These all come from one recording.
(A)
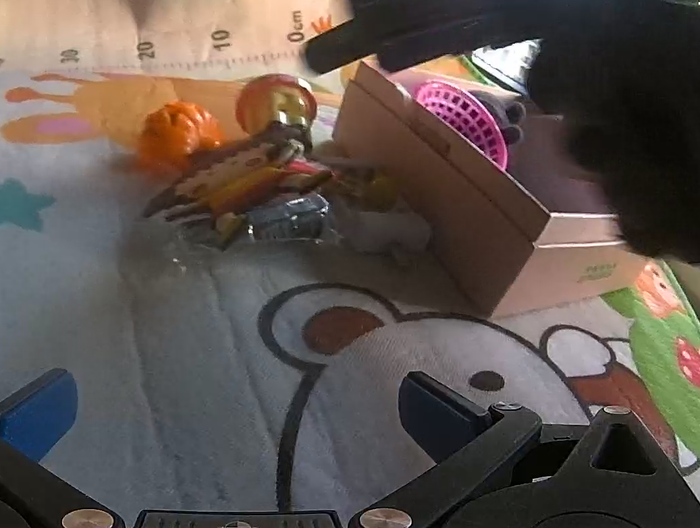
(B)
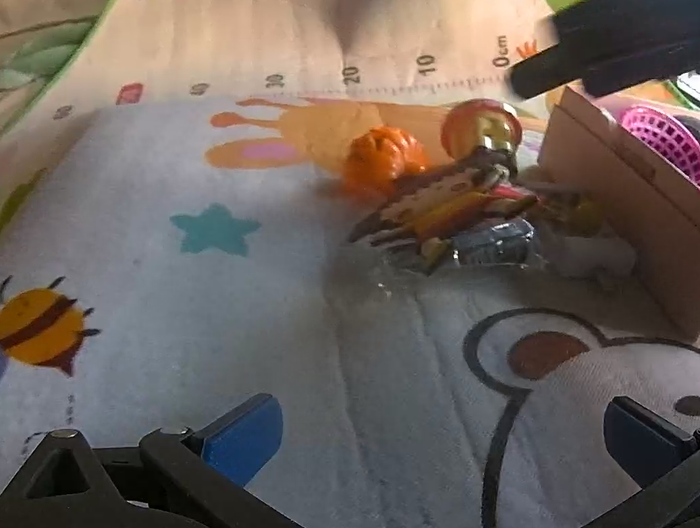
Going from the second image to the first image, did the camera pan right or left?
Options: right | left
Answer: right
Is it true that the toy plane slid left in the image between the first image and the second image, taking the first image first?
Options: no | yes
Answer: no
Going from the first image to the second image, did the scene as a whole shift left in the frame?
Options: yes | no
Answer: no
